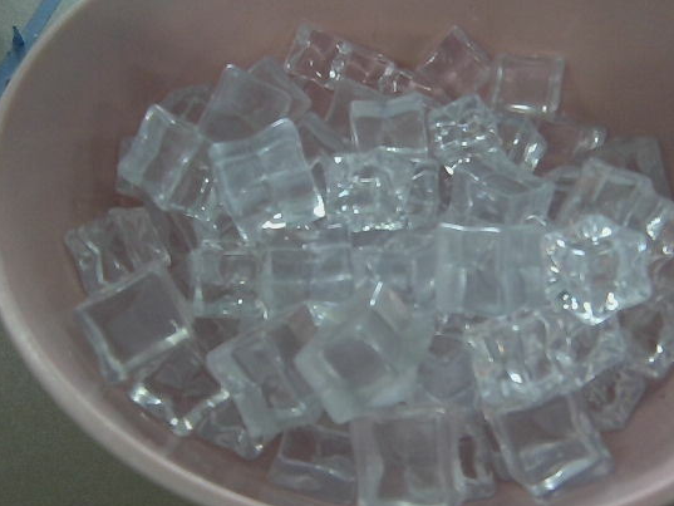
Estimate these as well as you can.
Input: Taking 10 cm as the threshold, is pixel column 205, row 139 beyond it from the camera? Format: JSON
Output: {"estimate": true}
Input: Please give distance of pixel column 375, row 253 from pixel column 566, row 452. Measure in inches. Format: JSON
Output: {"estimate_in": 2.7}
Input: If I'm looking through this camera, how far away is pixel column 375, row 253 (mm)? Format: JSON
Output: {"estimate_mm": 156}
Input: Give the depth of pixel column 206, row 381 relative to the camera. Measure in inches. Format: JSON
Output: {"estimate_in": 5.8}
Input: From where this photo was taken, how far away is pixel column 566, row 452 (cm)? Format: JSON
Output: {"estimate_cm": 13.5}
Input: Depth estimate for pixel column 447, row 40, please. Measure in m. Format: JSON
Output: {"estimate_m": 0.222}
